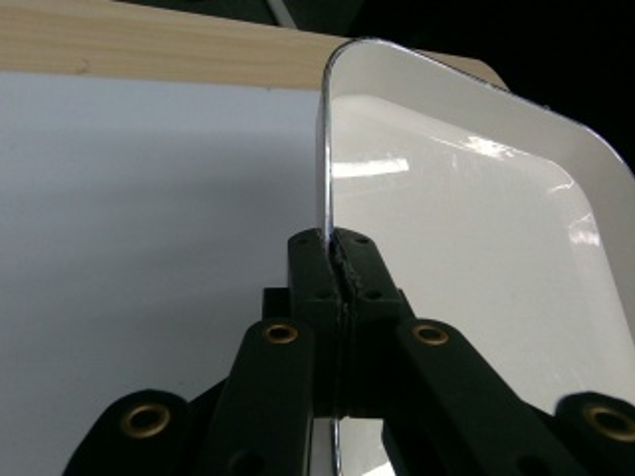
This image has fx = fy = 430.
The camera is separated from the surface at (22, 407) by 13.7 centimeters.
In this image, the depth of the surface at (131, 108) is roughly 22.2 centimeters.
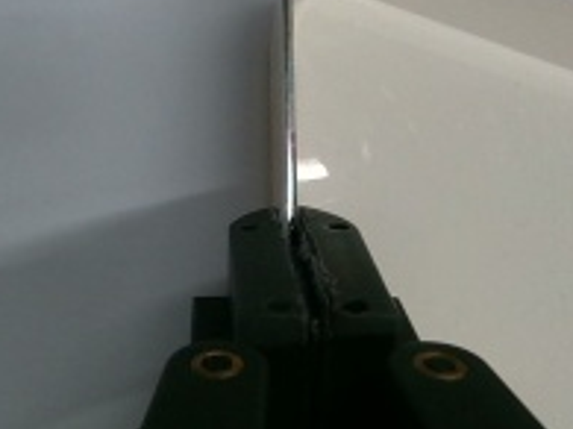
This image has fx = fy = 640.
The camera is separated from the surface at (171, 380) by 6.7 centimeters.
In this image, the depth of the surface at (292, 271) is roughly 8.7 centimeters.
